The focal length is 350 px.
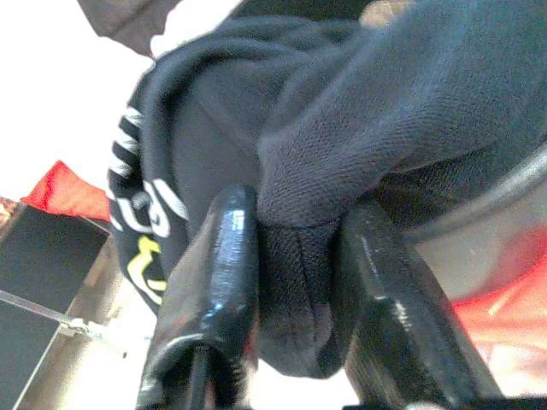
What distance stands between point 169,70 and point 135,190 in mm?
64

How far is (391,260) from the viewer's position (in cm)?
6.3

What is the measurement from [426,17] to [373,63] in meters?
0.02

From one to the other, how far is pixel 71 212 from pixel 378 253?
2.916ft

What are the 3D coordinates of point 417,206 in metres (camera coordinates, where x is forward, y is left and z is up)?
(0.103, -0.043, -0.002)

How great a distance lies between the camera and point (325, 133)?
7.6cm

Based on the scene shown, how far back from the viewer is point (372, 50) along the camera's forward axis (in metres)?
0.08

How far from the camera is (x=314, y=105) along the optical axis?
84 mm

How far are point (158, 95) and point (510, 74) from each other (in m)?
0.11

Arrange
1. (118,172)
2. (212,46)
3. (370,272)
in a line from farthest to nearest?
(118,172)
(212,46)
(370,272)

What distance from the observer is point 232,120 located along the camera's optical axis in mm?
113

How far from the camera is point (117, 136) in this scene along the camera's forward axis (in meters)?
0.15

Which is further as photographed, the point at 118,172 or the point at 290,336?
the point at 118,172

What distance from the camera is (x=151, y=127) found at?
0.13m

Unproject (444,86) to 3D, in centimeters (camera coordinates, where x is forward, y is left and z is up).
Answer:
(7.4, -3.7, 2.4)

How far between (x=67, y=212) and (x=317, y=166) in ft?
2.88

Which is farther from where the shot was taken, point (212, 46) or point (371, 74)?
point (212, 46)

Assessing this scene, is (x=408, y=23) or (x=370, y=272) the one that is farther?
(x=408, y=23)

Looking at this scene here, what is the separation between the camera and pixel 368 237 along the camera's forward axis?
0.223ft

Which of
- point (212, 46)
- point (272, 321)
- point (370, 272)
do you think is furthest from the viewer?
point (212, 46)

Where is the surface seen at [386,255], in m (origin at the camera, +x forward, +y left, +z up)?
(0.064, -0.021, -0.010)

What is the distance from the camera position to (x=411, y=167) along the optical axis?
0.265ft

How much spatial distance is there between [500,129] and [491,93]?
0.01 meters
